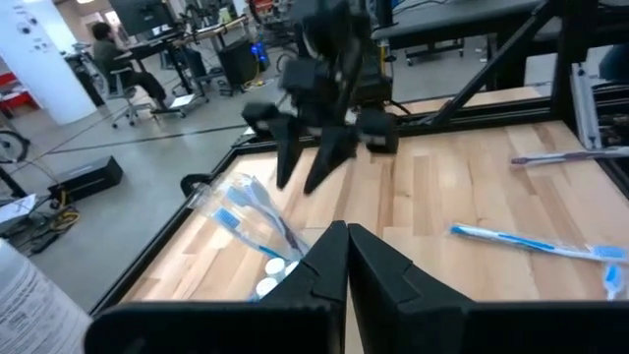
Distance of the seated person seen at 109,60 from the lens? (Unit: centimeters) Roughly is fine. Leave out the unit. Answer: 363
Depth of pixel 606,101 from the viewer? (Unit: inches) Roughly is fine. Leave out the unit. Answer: 23
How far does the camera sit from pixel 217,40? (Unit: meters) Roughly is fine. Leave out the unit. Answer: 4.43
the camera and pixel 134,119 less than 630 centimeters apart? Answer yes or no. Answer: Yes
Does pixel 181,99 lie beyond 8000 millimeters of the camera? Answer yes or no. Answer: No
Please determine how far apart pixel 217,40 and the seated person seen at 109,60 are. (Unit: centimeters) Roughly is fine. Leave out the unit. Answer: 140
